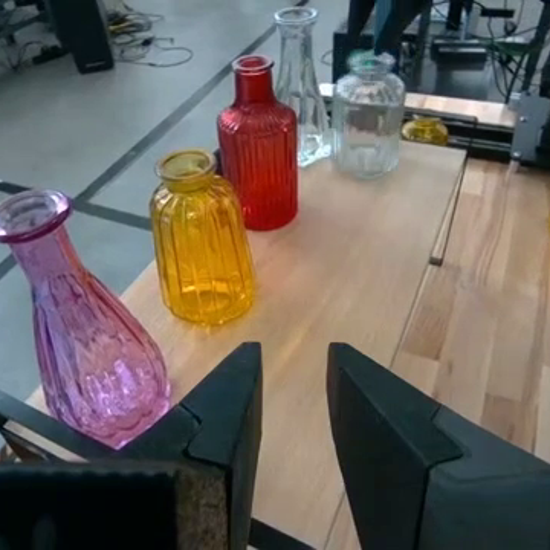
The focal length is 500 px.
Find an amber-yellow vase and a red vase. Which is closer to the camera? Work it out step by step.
Amber-yellow vase: at (207, 272), depth: about 31.1 cm
Red vase: at (257, 122), depth: about 34.7 cm
Comparison: 31.1 < 34.7
Answer: amber-yellow vase
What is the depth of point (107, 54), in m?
3.47
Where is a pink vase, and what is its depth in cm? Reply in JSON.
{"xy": [101, 361], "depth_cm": 24.2}
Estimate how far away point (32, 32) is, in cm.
384.7
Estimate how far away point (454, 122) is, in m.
0.76
